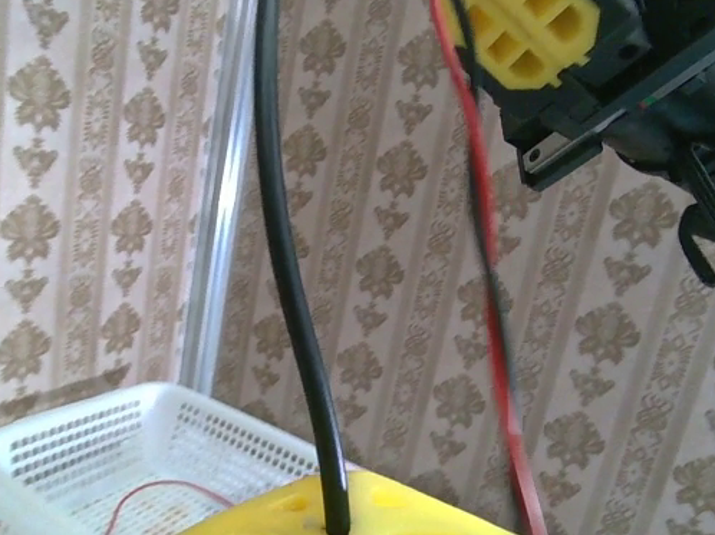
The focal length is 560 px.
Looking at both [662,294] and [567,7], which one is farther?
[662,294]

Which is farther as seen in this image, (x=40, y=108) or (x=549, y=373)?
(x=549, y=373)

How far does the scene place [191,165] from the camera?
0.765 m

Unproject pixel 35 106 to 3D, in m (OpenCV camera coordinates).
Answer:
(-0.315, -0.157, 0.537)

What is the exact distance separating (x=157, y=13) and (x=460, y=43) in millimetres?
567

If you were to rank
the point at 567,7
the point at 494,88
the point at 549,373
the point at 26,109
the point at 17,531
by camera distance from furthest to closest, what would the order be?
the point at 549,373
the point at 26,109
the point at 17,531
the point at 494,88
the point at 567,7

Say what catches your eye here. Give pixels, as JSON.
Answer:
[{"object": "black cable", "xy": [293, 281]}]

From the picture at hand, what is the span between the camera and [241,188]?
812mm

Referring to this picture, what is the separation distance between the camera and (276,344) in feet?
2.667

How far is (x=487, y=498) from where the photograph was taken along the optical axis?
2.321 ft

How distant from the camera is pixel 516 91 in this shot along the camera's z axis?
0.207 meters

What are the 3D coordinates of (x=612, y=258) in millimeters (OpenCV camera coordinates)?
(282, -9, 633)

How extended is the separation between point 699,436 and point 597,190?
29.1cm

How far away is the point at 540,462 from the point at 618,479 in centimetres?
8.6

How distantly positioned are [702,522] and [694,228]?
0.510 m

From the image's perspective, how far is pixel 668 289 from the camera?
2.013 ft

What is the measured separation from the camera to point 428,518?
73 millimetres

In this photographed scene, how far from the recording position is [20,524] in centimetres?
40.7
